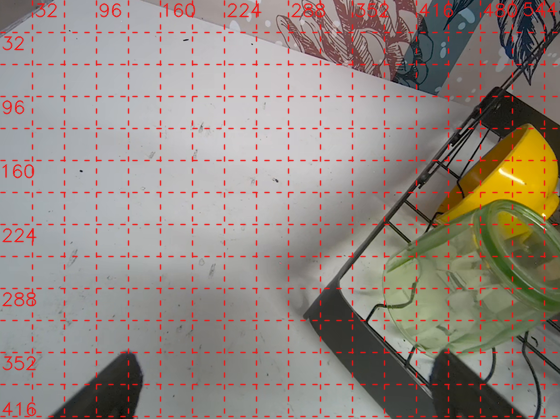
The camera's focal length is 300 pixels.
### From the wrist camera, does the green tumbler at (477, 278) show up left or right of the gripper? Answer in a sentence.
In this image, the green tumbler at (477, 278) sits on the gripper's right.

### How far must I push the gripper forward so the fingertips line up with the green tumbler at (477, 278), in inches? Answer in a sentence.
Counting only the direction the gripper points, the green tumbler at (477, 278) is ahead of the jaw tips by 3.0 in.

